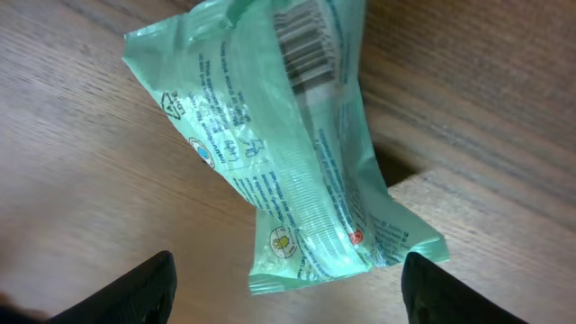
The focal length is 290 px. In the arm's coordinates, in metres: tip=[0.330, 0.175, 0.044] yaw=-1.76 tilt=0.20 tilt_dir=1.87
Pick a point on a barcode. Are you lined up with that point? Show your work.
Barcode: pixel (302, 36)
Spot straight below the gripper: (288, 250)
Offset right in the image ≈ 0.001 m
Offset up in the image ≈ 0.068 m
Image right, in the arm's axes = (cos(yaw), sin(yaw)) = (cos(-1.76), sin(-1.76)) = (-0.188, -0.982)
Image up, in the arm's axes = (-sin(yaw), cos(yaw)) = (0.982, -0.188)
Move = offset right × image right + offset up × image up = 0.001 × (-0.188, -0.982) + 0.068 × (0.982, -0.188) = (0.067, -0.014) m
Goal = tip + move = (0.330, 0.175) + (0.067, -0.014) = (0.397, 0.161) m
Distance to move = √(0.067² + (-0.014)²) = 0.068 m
Lined up (within 0.02 m)? 0.068 ≥ 0.02, so no
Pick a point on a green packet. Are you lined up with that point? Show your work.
Green packet: pixel (243, 66)
Spot straight below the gripper: (288, 250)
Offset right in the image ≈ -0.014 m
Offset up in the image ≈ 0.061 m
Image right, in the arm's axes = (cos(yaw), sin(yaw)) = (cos(-1.76), sin(-1.76)) = (-0.188, -0.982)
Image up, in the arm's axes = (-sin(yaw), cos(yaw)) = (0.982, -0.188)
Move = offset right × image right + offset up × image up = -0.014 × (-0.188, -0.982) + 0.061 × (0.982, -0.188) = (0.063, 0.002) m
Goal = tip + move = (0.330, 0.175) + (0.063, 0.002) = (0.393, 0.177) m
Distance to move = √(0.063² + 0.002²) = 0.063 m
Lined up (within 0.02 m)? 0.063 ≥ 0.02, so no
